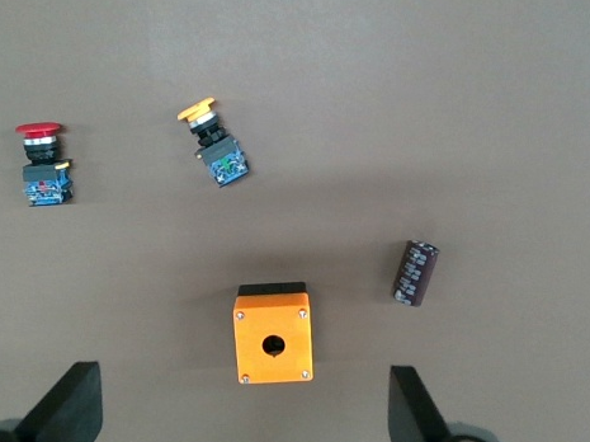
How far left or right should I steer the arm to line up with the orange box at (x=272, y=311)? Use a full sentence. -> The off-center distance of the orange box from the gripper centerline is 0.4 centimetres to the right.
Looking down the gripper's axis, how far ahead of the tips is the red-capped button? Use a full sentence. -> The axial distance from the jaws to the red-capped button is 30.8 centimetres.
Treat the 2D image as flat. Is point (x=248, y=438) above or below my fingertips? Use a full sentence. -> Point (x=248, y=438) appears below the fingertips in the 2D image.
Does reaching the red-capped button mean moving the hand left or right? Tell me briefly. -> The red-capped button lies to the gripper's left.
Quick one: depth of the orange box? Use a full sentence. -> The distance from the camera to the orange box is 46.0 centimetres.
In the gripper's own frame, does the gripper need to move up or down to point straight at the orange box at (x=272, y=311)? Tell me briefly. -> Go down.
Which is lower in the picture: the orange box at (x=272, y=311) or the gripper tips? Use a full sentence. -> The gripper tips are lower in the picture.
